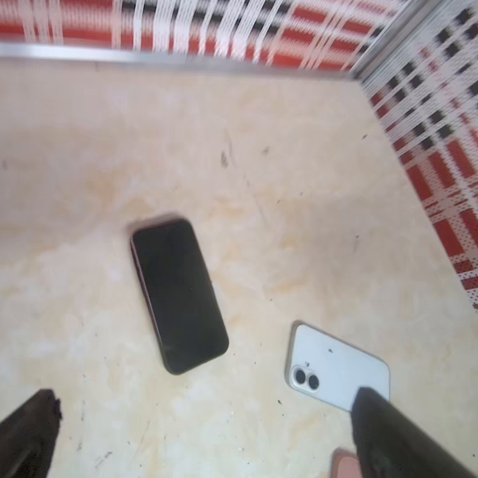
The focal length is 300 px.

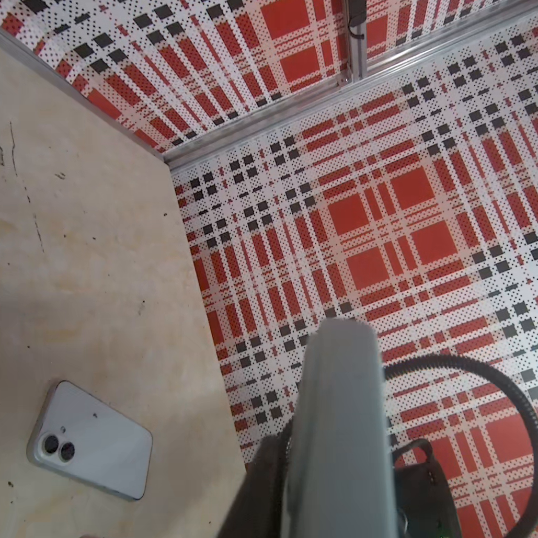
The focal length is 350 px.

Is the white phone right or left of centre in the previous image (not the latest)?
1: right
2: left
1
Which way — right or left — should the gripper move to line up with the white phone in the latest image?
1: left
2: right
1
